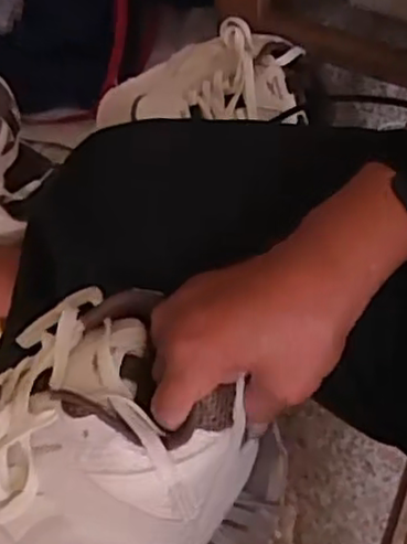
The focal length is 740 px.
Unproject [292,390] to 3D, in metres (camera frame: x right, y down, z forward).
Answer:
(0.042, 0.054, 0.346)

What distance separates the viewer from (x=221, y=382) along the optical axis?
0.346 metres

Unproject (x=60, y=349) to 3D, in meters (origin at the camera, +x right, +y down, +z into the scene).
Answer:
(-0.076, 0.040, 0.412)

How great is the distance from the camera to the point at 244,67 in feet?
2.140

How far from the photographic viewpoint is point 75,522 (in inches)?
14.32

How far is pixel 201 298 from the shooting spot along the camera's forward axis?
36.0 centimetres

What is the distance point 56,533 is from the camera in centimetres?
37.2

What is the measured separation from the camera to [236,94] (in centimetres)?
65.5

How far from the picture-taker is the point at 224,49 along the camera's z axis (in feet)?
2.164

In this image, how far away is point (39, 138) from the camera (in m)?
0.908

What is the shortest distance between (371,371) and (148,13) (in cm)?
65.5

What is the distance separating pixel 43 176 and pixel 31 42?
17.3 cm

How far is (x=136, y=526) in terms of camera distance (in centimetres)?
35.9

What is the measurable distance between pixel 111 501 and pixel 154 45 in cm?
73.6

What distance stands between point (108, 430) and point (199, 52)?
0.432 metres

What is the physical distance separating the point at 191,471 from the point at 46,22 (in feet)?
2.377

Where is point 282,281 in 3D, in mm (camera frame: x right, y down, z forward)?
(37, 4, 341)
